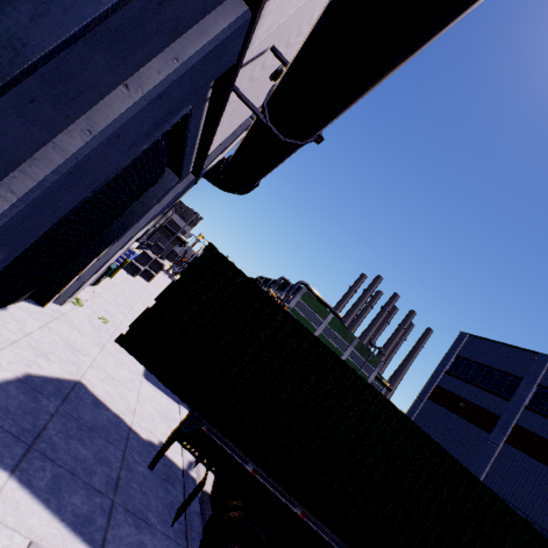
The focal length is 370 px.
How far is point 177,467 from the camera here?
750cm

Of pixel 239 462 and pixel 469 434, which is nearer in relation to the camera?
pixel 239 462

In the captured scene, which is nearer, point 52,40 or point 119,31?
point 52,40

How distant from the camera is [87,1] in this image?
6.53 feet

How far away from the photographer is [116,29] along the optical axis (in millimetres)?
2328

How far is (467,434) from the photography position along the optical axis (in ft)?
89.8

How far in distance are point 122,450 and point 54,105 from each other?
571 cm

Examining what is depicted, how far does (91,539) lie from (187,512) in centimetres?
213

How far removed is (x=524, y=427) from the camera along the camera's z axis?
24369mm

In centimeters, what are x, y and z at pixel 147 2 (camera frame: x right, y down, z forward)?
(-80, -175, 232)

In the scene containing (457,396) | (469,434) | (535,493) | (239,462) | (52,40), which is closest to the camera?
(52,40)

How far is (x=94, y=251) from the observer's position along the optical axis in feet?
31.0

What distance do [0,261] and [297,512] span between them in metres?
5.37

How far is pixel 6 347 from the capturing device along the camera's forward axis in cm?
661

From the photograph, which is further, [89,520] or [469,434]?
[469,434]

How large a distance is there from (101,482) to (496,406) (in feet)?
95.8

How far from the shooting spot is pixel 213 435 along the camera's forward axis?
6.20 m

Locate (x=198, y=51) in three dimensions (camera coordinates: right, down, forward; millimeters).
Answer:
(-643, -1948, 3141)

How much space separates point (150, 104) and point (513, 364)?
3268cm

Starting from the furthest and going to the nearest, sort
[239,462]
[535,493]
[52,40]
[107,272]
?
1. [535,493]
2. [107,272]
3. [239,462]
4. [52,40]

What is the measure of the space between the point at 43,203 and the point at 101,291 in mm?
13167

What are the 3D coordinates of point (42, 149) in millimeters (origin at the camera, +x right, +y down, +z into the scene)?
(-1726, -960, 2908)

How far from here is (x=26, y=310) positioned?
27.8 ft
